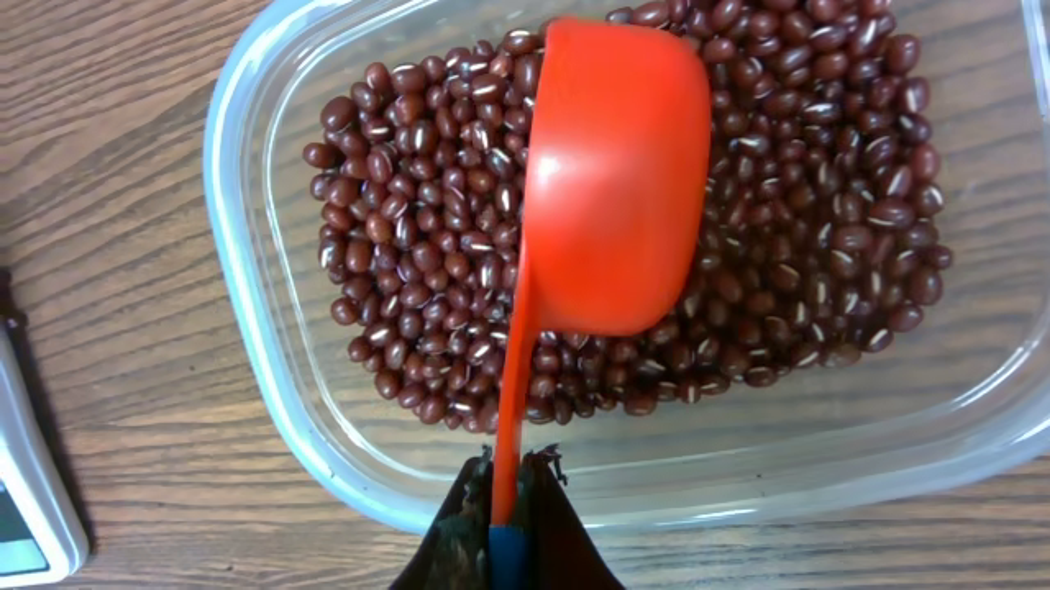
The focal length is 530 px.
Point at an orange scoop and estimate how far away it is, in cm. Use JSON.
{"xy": [620, 113], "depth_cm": 8.6}
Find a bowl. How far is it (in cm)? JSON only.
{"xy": [894, 426], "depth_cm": 15.4}
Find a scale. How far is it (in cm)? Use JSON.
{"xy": [41, 531], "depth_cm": 22.3}
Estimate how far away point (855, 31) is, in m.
0.11
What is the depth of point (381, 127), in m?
0.12
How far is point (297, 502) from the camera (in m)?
0.21
